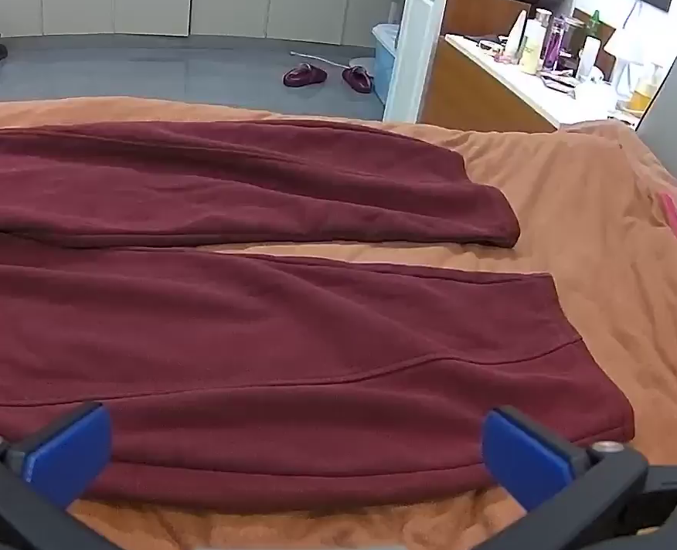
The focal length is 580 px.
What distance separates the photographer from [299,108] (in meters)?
2.397

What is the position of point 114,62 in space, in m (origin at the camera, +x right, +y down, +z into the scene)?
(-1.116, -1.075, 2.598)

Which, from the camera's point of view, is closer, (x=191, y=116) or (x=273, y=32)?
(x=191, y=116)

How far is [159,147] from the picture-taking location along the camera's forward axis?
696 millimetres

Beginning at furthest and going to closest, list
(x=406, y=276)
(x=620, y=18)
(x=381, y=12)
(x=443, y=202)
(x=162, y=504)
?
(x=381, y=12) > (x=620, y=18) > (x=443, y=202) > (x=406, y=276) > (x=162, y=504)

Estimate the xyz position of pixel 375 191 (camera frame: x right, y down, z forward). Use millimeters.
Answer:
(46, -102, 695)

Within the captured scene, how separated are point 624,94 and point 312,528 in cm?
132.9

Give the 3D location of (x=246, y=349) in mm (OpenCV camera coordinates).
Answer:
(-78, 63, 479)

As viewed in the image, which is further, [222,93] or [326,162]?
[222,93]

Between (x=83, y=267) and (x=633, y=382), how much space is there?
543 millimetres

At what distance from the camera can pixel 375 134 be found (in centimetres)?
77.5

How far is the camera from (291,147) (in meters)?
0.741

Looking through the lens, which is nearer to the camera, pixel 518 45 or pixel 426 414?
pixel 426 414

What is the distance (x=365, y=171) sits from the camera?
74.6 cm

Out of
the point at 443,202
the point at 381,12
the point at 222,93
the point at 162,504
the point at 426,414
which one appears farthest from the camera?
the point at 381,12

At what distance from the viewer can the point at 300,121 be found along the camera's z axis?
773 millimetres

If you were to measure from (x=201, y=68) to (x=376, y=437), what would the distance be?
102.59 inches

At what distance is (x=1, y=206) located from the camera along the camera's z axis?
0.531 meters

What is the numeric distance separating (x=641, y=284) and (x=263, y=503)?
1.646 ft

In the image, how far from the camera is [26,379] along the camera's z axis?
1.348 ft

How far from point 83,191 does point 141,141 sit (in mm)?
119

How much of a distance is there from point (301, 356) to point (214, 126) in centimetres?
39.7

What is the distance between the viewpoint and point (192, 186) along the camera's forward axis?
2.137ft
